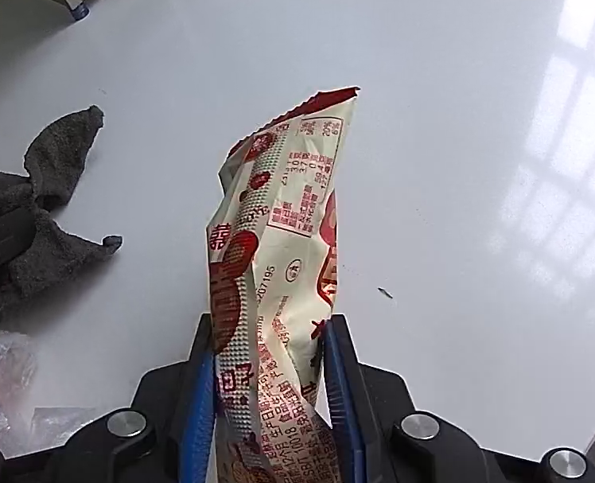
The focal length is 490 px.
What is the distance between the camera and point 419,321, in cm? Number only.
17.0
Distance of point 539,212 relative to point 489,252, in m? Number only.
0.028
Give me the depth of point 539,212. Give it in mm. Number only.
177
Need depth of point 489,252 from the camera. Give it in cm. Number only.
17.5
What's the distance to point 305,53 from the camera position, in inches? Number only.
9.2
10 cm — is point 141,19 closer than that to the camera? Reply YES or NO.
NO.
